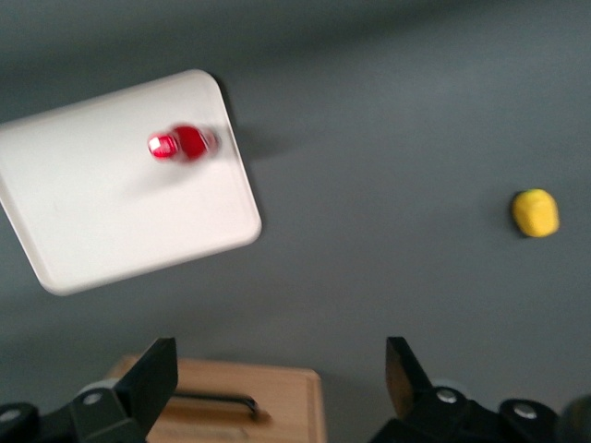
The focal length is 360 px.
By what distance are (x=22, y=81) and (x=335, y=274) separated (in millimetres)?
548

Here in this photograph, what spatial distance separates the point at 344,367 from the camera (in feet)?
2.089

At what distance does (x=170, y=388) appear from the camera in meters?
0.137

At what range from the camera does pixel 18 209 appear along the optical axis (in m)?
0.548

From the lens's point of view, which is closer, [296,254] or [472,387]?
[296,254]

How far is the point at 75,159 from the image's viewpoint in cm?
53.3

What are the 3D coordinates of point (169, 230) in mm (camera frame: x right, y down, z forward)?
(-207, 13, 564)

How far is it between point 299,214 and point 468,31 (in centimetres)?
36.5

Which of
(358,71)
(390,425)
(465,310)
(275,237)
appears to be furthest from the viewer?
(465,310)

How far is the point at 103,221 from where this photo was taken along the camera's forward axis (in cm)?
55.7

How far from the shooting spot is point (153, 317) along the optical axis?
600 mm

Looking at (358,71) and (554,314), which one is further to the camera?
(554,314)

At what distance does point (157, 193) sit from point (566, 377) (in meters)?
0.802

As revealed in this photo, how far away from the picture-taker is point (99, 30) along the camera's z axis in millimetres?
494

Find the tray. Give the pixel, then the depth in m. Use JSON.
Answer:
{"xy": [111, 211], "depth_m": 0.554}

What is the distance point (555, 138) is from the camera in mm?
553

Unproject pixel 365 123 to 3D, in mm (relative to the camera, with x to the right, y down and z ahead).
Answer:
(99, -149, 537)

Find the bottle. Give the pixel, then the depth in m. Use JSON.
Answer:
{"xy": [183, 144], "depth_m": 0.385}

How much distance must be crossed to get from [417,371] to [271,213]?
466 millimetres
